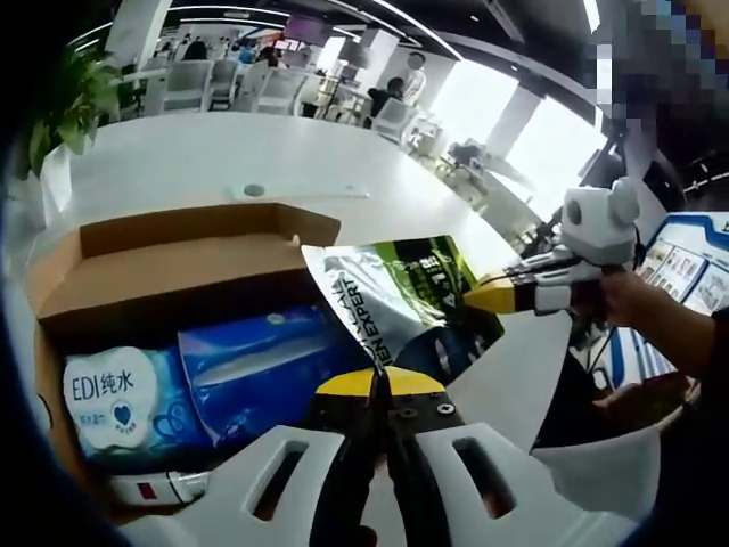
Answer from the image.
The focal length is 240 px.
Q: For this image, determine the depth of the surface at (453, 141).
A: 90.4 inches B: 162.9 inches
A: B
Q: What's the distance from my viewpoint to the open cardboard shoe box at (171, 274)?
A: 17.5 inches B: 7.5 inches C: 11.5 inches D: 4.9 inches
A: B
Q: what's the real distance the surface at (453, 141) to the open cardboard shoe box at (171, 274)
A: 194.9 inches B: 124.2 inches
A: A
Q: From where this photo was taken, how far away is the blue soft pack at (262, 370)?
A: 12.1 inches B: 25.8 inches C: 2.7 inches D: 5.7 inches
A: D
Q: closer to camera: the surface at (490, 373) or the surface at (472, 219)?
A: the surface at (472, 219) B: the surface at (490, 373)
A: B
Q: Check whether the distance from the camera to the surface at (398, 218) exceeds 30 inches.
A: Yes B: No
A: B
